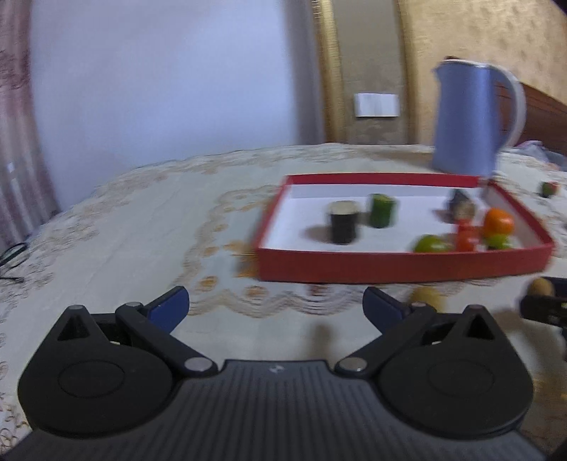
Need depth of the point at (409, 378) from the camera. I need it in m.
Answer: 0.048 meters
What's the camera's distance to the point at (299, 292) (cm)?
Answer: 21.0 centimeters
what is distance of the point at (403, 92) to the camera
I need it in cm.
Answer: 84.7 centimeters
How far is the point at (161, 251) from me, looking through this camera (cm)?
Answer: 28.9 centimeters
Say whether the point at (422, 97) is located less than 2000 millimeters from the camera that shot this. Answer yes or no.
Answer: yes
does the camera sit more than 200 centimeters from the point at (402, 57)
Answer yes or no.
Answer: no
